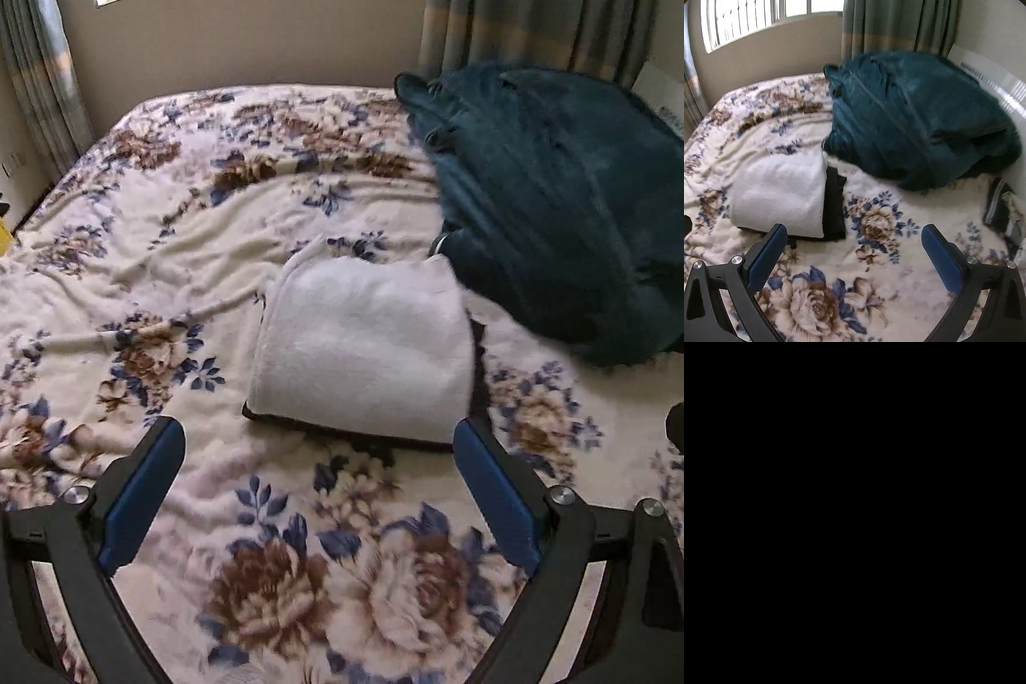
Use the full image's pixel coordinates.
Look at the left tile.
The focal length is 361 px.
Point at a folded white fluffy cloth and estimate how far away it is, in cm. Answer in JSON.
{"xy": [362, 347], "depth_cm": 38.7}
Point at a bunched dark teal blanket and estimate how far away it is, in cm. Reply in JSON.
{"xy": [580, 212], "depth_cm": 46.8}
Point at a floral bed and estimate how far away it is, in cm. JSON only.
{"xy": [125, 247], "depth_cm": 59.3}
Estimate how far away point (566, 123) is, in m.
0.555
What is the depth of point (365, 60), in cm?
112.6
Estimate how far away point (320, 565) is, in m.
0.325
